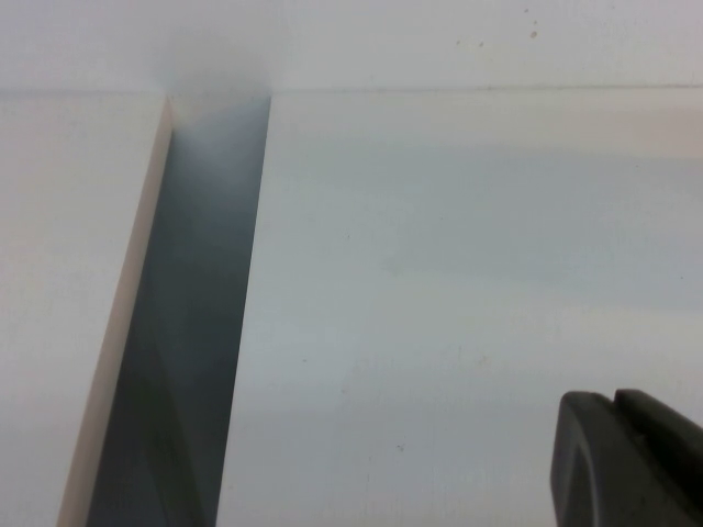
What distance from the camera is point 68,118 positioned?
20.59 inches

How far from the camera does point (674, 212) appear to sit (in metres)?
0.417

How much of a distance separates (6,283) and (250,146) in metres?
0.285

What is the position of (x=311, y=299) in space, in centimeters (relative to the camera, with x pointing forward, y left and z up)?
(35.4, 2.2, -1.8)

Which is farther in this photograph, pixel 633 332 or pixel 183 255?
pixel 183 255

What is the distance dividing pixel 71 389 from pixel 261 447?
9.7 cm

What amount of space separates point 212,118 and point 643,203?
14.23 inches

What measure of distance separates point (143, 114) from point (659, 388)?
0.426 m

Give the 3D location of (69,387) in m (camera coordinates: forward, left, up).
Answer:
(0.308, 0.132, -0.056)

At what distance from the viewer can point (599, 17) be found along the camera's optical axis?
0.538 meters

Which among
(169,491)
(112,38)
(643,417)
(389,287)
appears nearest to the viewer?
(643,417)

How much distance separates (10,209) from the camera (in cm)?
41.7

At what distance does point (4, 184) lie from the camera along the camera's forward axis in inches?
17.24

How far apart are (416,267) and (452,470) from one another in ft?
0.435

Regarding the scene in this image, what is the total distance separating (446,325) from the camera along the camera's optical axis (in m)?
0.339

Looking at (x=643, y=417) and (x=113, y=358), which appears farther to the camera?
(x=113, y=358)

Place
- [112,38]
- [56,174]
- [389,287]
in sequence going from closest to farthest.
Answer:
[389,287] → [56,174] → [112,38]

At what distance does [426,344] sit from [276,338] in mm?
76

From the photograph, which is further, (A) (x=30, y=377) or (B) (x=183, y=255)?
(B) (x=183, y=255)

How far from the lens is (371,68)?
1.847ft

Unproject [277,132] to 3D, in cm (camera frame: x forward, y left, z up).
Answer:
(50.2, 5.8, 10.2)

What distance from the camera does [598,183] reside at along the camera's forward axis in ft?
1.456

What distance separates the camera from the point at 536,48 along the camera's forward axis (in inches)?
21.80
